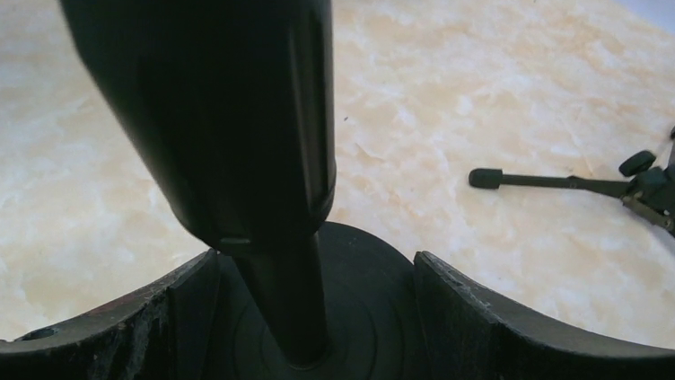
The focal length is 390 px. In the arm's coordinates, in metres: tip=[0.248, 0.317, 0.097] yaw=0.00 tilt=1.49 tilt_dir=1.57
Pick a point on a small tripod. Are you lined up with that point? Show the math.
Small tripod: pixel (663, 192)
Where the gripper would land, going straight down: (307, 334)
Error right in the image ~ 0.226 m
Error up in the image ~ 0.083 m
Image right, in the arm's axes = (cos(yaw), sin(yaw)) = (cos(0.00), sin(0.00)) = (1.000, 0.000)
Image up, in the arm's axes = (-sin(yaw), cos(yaw)) = (0.000, 1.000)
Move = error right * image right + error up * image up = 0.226 * (1.000, 0.000) + 0.083 * (0.000, 1.000) = (0.226, 0.083) m
New position = tip + move = (0.248, 0.317) + (0.226, 0.083) = (0.474, 0.400) m
Distance to move = sqrt(0.226**2 + 0.083**2) = 0.241 m
Lined up (within 0.02 m)? 0.241 >= 0.02, so no
